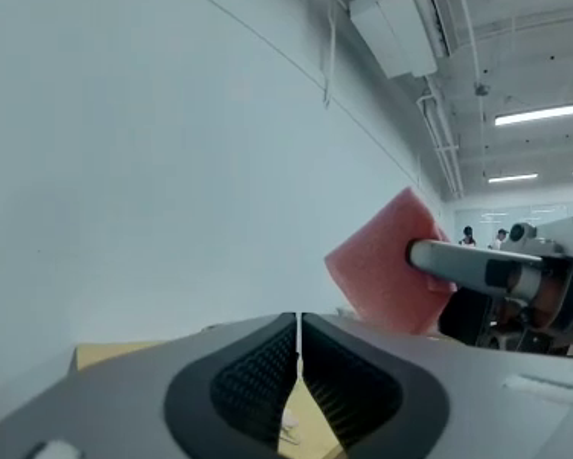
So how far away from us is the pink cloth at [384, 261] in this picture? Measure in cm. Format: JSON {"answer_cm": 18.1}
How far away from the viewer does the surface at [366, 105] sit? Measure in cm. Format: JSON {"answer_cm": 183.4}
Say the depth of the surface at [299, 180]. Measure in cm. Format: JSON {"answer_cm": 116.6}
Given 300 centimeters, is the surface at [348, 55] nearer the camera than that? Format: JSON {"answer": true}
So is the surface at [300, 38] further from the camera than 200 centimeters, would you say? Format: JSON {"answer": false}
